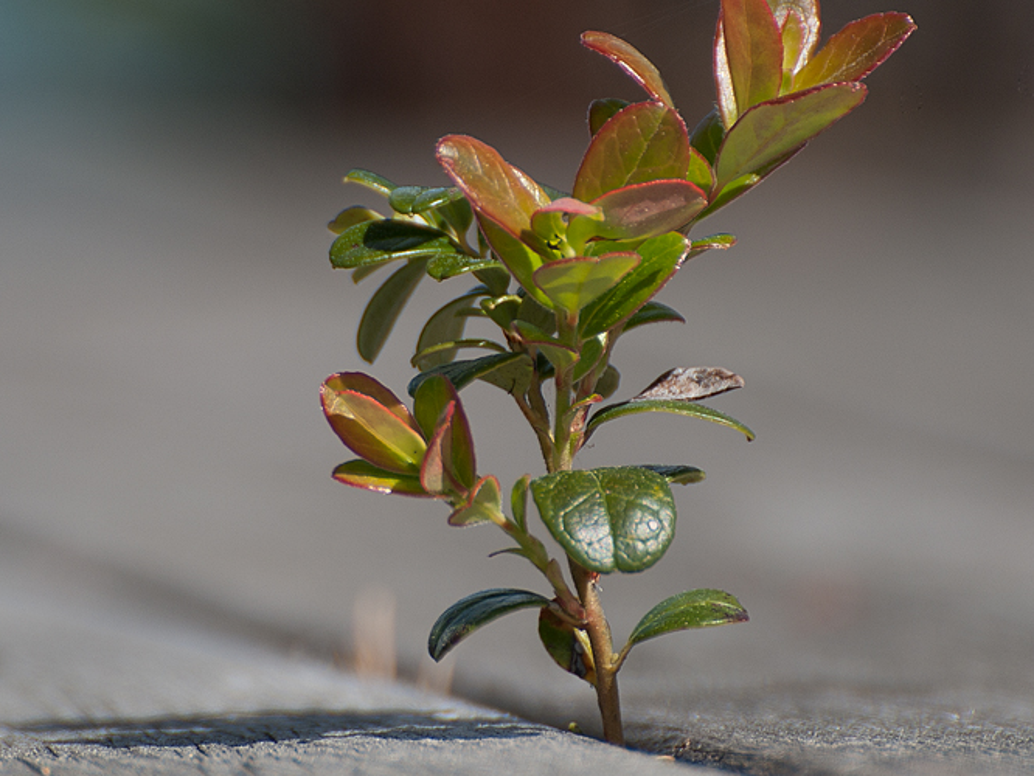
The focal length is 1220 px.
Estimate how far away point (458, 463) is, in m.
0.151
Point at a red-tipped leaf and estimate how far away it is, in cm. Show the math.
Location: (783, 128)
Endpoints: (716, 168), (859, 84)
Size in pixels = √((859 − 716)² + (168 − 84)²) = 166 px
Actual size ≈ 1.9 cm
Distance = focal length × actual size ÷ size in pixels = 1220 × 1.9 ÷ 166 = 14.0 cm
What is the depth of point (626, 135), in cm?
14.2
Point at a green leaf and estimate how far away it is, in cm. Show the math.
Location: (666, 408)
Endpoints: (596, 412), (752, 430)
Size in pixels = √((752 − 596)² + (430 − 412)²) = 157 px
Actual size ≈ 2.0 cm
Distance = focal length × actual size ÷ size in pixels = 1220 × 2.0 ÷ 157 = 15.5 cm
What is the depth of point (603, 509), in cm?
13.7
